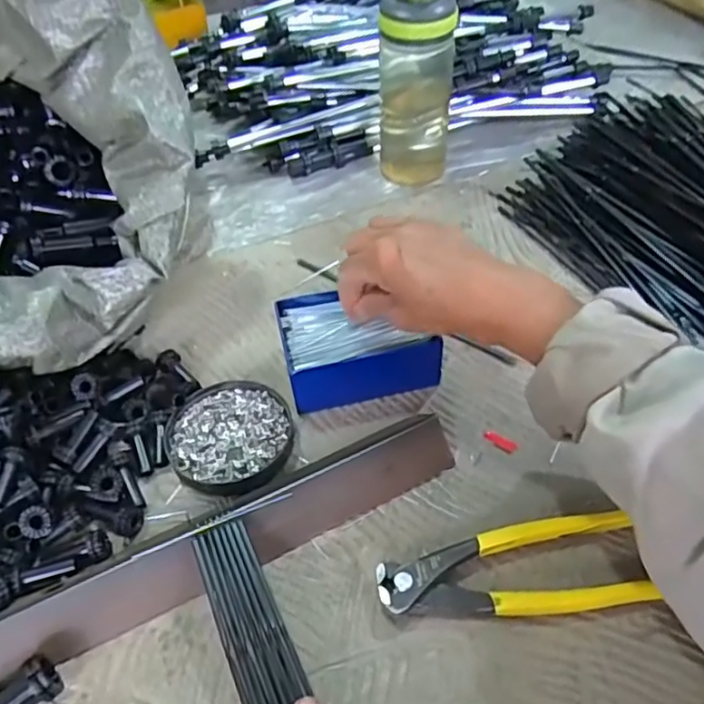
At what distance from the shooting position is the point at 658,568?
1.009 feet

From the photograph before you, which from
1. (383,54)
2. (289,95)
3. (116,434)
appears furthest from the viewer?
(289,95)

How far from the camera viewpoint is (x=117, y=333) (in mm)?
458

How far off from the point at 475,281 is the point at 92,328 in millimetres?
273

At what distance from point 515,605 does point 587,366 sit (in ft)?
0.442

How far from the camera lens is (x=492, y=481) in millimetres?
401

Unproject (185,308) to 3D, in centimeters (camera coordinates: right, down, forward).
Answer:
(-14.5, -3.8, 53.9)

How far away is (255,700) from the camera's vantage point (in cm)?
30.5

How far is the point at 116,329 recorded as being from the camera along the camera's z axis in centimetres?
45.7

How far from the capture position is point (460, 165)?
67.8 cm

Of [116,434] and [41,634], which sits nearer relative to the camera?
[41,634]

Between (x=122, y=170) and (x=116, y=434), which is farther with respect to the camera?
(x=122, y=170)

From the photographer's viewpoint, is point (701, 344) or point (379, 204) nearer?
point (701, 344)

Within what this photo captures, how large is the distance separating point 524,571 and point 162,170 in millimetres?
368

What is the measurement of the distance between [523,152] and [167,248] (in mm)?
409

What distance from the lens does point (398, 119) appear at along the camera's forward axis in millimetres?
632

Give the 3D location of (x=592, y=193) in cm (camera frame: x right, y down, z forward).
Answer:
(22.6, -14.8, 58.0)

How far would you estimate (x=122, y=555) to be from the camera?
1.177 feet

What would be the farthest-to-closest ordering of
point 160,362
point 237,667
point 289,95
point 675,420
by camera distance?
point 289,95 → point 160,362 → point 237,667 → point 675,420

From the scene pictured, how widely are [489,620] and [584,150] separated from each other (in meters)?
0.477

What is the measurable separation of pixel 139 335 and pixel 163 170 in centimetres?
13.7

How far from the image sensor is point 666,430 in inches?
10.93

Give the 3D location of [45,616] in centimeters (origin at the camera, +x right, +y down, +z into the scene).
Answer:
(-16.7, 14.4, 33.8)
